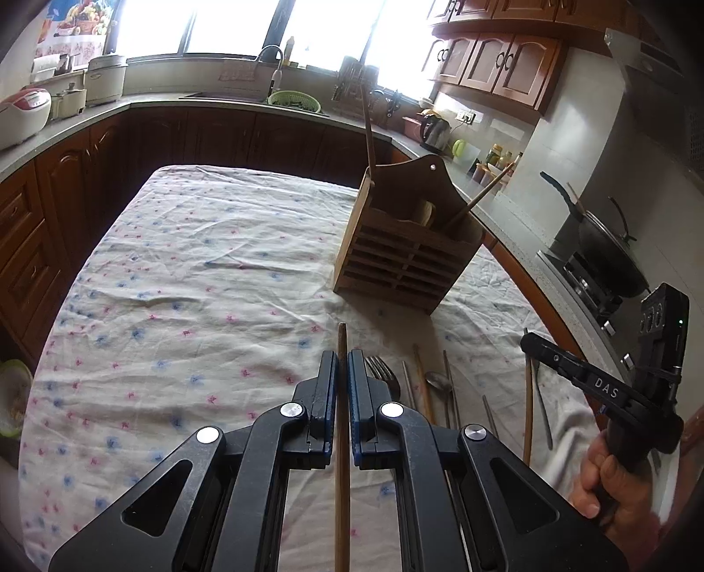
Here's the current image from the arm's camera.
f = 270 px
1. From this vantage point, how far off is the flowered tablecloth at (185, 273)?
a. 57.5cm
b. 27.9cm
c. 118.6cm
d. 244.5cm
b
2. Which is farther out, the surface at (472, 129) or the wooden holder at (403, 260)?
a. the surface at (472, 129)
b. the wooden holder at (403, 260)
a
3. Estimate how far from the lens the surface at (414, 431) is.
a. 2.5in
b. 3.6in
a
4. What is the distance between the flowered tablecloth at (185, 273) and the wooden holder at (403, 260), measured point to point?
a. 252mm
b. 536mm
a
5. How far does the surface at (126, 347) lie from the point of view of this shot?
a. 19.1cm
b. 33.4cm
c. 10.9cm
a
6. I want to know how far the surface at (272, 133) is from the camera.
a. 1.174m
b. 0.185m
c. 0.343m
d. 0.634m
a
